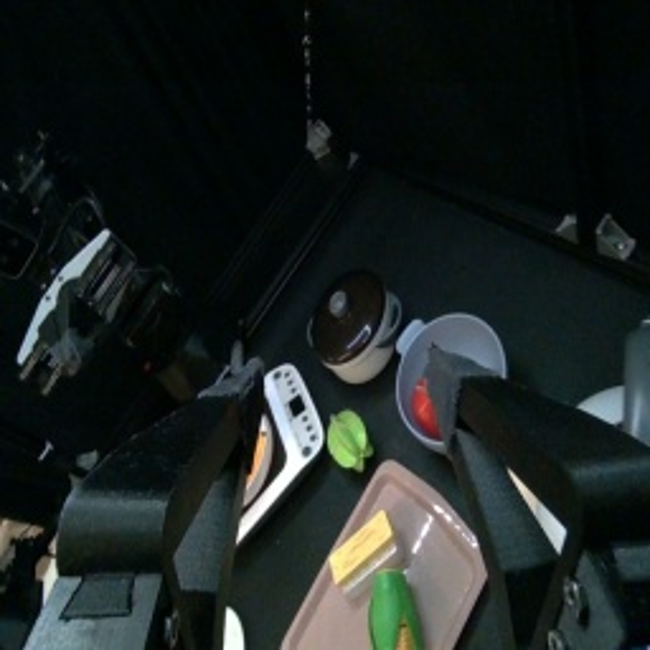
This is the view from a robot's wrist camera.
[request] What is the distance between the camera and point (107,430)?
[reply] 95.4 centimetres.
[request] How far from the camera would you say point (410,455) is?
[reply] 48.7 centimetres.
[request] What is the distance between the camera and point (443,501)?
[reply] 43.0 centimetres.
